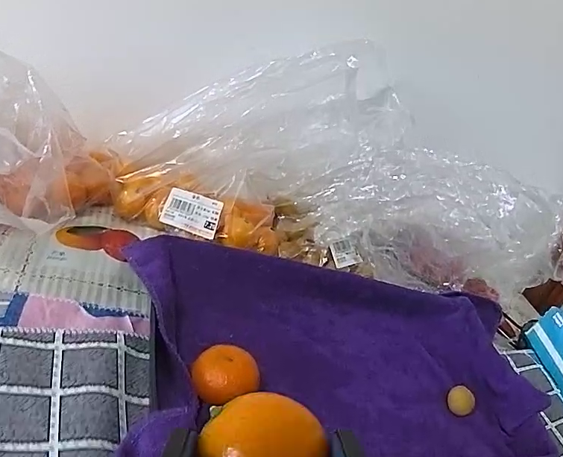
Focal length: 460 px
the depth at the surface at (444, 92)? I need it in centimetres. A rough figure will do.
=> 54 cm.
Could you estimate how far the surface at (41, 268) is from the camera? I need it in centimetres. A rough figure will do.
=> 32 cm.
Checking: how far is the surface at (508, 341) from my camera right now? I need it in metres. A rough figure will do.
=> 0.50 m.
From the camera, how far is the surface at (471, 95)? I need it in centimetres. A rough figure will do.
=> 55 cm.
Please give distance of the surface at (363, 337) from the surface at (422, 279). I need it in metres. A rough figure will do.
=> 0.14 m.
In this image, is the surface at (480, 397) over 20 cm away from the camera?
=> Yes.
